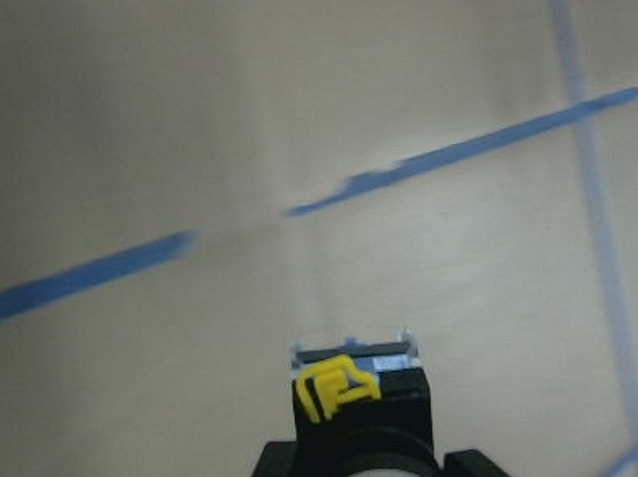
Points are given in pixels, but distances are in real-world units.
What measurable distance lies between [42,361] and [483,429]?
25.4 cm

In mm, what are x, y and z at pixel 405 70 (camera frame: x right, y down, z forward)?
(47, -91, 403)

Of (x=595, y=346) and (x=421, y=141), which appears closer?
(x=421, y=141)

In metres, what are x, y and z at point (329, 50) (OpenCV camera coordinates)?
(0.005, -0.093, 0.370)

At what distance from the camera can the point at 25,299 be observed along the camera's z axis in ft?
0.900

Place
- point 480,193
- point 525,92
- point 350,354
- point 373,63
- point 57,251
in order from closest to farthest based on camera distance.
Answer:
point 350,354, point 57,251, point 373,63, point 480,193, point 525,92

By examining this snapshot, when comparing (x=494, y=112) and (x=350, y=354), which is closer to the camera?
(x=350, y=354)

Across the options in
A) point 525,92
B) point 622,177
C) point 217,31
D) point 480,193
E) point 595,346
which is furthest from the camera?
point 622,177

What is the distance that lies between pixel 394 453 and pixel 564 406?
0.362 m

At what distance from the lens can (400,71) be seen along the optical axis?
40.0 centimetres

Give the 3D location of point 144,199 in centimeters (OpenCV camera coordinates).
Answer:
(-7.1, -1.6, 30.5)

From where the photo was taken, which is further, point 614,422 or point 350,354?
point 614,422

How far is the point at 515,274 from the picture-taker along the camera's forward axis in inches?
17.81

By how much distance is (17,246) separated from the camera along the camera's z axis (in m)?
0.274

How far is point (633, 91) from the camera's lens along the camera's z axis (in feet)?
1.802

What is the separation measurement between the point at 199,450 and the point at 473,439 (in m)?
0.174

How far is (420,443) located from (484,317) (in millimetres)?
289

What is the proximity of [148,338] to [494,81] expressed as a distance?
26.4 cm

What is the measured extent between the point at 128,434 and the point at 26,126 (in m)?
0.125

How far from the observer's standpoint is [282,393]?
34.4cm

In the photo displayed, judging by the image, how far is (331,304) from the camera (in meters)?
0.364

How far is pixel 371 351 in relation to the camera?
169mm

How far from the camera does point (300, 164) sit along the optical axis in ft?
1.166
